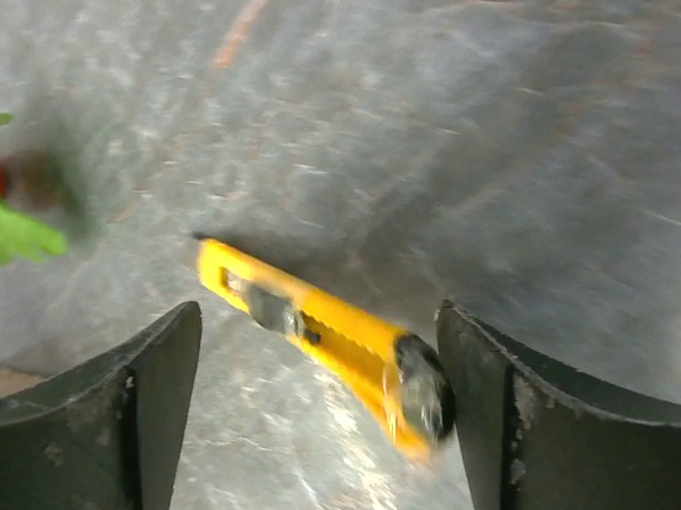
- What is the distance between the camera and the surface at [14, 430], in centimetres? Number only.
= 5.9
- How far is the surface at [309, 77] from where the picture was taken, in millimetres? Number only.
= 169
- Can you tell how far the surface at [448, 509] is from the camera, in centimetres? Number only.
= 16.8
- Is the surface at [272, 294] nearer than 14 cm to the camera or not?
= no
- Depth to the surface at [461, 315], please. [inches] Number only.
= 5.1
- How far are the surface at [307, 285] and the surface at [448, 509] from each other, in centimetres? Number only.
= 9.2
